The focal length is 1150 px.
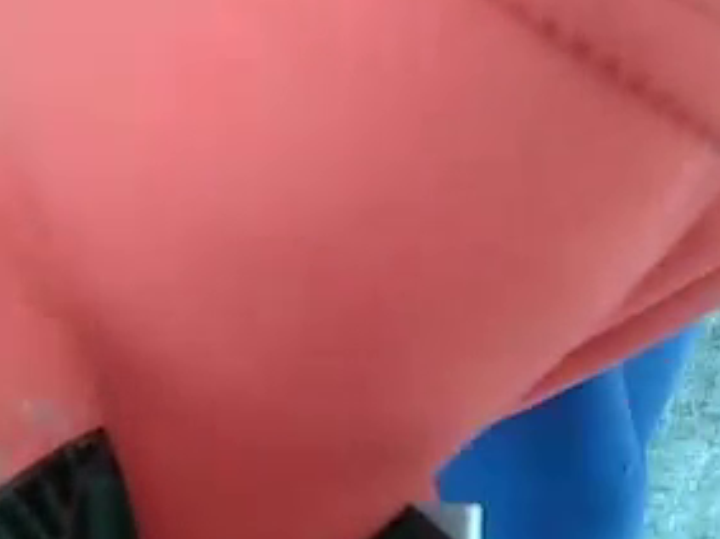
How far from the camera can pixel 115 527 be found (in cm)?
12.1

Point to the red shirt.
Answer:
(309,125)

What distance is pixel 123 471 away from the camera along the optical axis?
5.08 inches

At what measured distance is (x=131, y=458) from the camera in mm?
130

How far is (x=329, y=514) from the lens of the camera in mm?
118

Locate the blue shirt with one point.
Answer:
(576, 507)

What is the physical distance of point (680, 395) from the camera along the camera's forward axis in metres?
0.246
